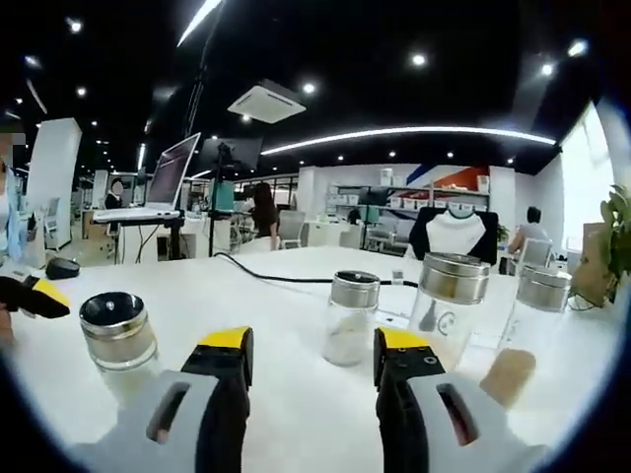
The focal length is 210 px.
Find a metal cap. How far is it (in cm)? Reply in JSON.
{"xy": [356, 288], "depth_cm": 16.8}
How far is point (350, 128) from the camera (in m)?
3.964
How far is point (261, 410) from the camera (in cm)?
10.8
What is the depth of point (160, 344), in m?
0.149
